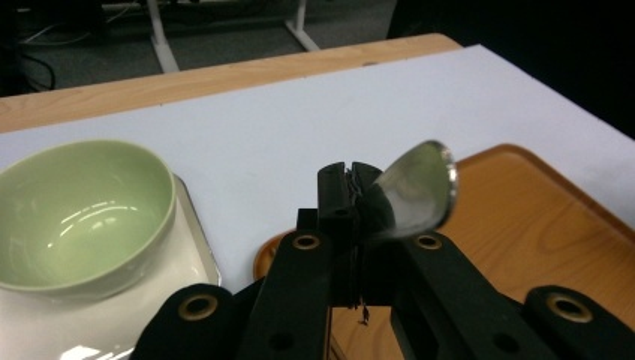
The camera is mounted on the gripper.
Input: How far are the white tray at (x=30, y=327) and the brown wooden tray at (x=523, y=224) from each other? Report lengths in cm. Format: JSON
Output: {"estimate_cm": 43.2}
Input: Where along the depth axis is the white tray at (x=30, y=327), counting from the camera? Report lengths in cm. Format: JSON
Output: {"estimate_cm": 21.8}
